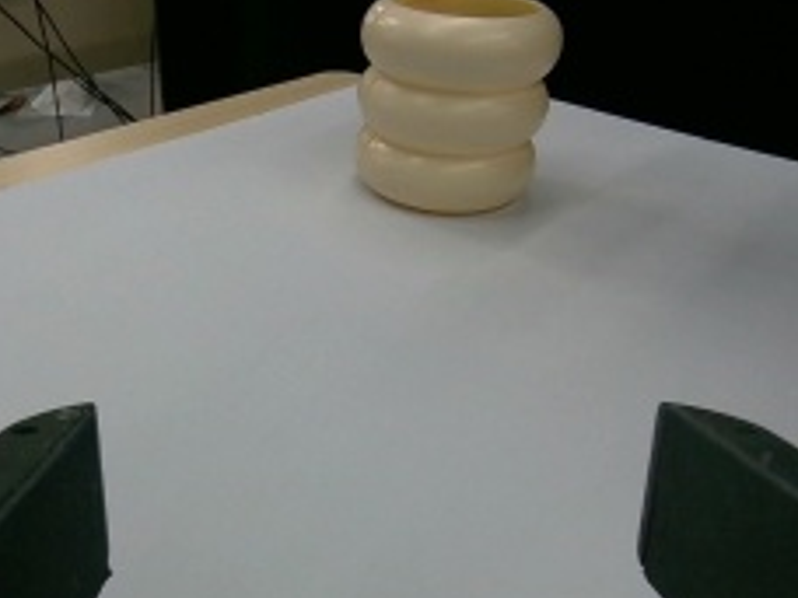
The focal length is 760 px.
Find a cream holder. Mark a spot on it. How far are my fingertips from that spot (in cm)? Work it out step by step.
Where the fingertips would meet: at (379, 445), depth ≈ 11.4 cm
Cream holder: at (460, 43), depth ≈ 36.2 cm
Forward = object depth − fingertip depth = 36.2 − 11.4 = 24.8 cm
Right of the fingertips ≈ 6.0 cm
Down from the fingertips ≈ -17.6 cm
Straight-line distance = √(forward² + right² + down²) = √(24.8² + 6.0² + (-17.6)²) = 31.0 cm
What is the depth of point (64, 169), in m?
0.490
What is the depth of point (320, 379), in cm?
29.9
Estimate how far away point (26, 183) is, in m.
0.434
